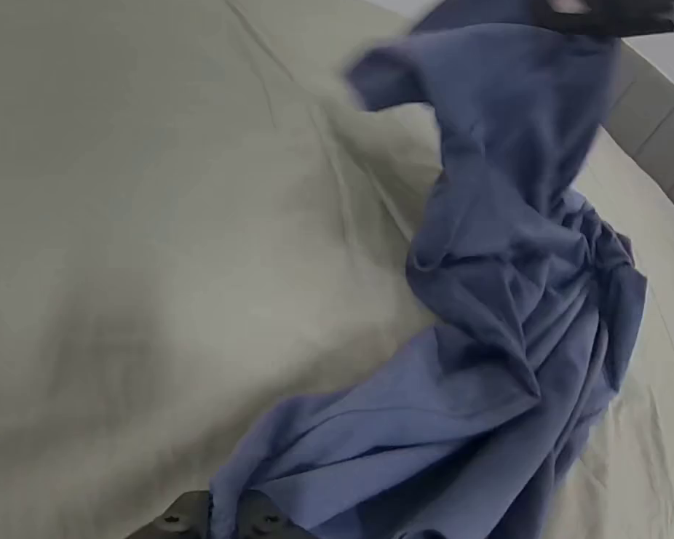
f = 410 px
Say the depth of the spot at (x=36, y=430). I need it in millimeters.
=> 121 millimeters or so.
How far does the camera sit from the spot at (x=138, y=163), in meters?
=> Roughly 0.227 meters from the viewpoint.
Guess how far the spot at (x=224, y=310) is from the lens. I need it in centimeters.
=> Around 19.4 centimeters.
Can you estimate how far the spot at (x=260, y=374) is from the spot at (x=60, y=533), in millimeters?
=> The distance is about 110 millimeters.
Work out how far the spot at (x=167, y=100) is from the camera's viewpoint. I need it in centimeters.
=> The camera is 27.9 centimeters from the spot at (x=167, y=100).
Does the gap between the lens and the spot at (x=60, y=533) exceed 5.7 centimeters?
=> yes
